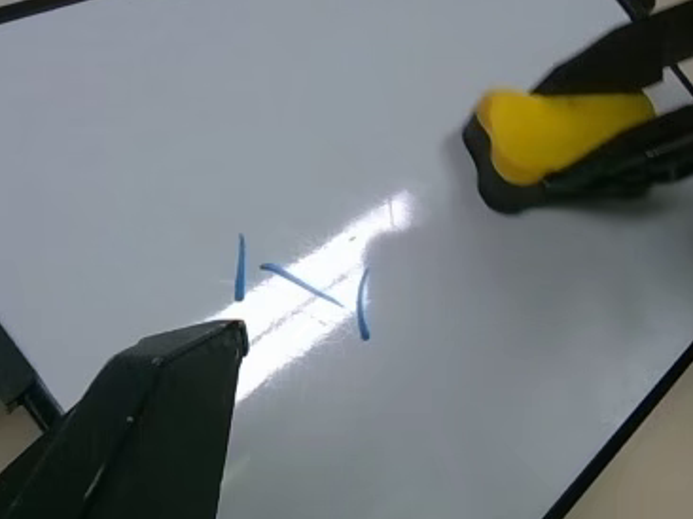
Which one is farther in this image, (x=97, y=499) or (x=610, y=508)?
(x=610, y=508)

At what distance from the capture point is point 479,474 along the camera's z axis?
20.0cm

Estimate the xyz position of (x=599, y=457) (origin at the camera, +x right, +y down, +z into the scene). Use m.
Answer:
(0.075, 0.059, 0.214)

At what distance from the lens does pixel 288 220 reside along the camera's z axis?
0.696ft

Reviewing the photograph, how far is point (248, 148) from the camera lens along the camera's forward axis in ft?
0.714

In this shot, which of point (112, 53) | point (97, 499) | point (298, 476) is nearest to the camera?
point (97, 499)

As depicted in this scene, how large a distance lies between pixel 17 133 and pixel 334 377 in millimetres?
100

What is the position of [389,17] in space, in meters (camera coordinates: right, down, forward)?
(0.015, -0.083, 0.261)

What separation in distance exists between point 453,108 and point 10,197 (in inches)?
5.40

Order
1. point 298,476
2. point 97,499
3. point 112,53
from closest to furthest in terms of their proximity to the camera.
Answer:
point 97,499 < point 298,476 < point 112,53

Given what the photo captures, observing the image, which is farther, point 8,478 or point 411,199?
point 411,199

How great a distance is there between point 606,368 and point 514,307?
1.43 inches

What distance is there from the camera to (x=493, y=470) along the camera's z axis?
202mm

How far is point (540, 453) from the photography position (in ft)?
0.683

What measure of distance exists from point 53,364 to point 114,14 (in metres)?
0.104

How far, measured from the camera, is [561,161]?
0.232 meters

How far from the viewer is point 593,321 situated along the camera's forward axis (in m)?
0.235

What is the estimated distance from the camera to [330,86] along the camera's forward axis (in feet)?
0.781

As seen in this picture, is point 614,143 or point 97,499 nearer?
point 97,499

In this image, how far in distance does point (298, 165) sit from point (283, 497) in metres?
0.093

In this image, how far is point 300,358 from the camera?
0.643 ft

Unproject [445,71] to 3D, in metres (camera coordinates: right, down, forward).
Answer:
(0.034, -0.065, 0.258)
